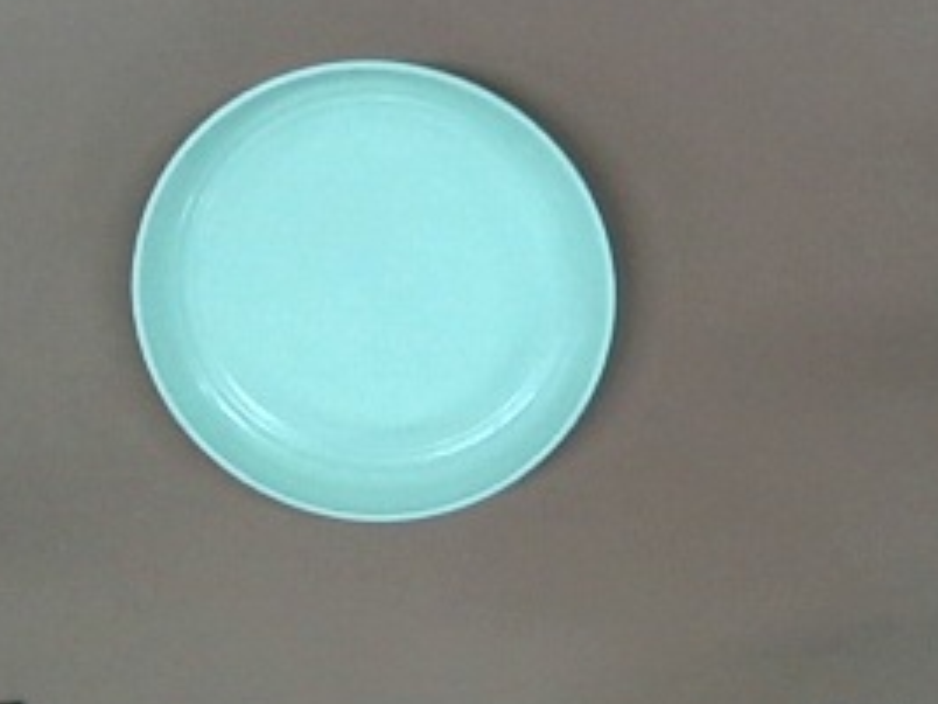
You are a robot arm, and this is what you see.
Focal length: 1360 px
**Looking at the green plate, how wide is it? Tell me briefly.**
Looks like 20.1 centimeters.

